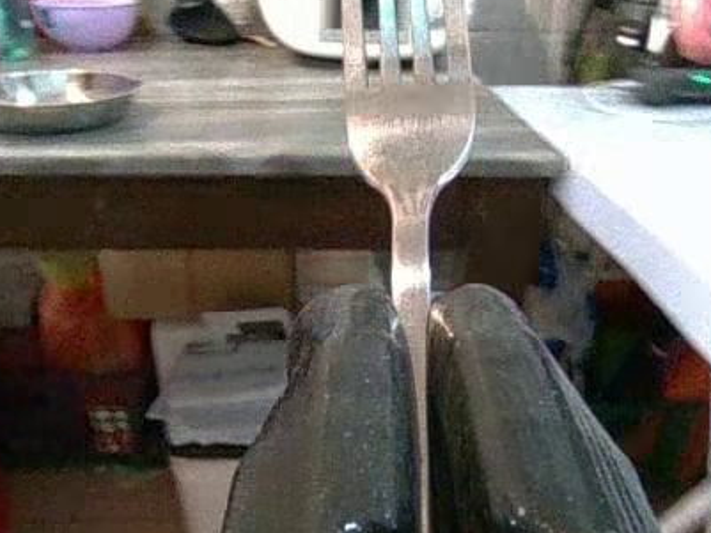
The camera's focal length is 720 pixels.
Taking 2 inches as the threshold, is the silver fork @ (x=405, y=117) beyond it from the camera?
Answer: Yes.
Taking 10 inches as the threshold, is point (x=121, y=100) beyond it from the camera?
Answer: Yes.
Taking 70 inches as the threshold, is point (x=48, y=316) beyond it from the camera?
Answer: No.
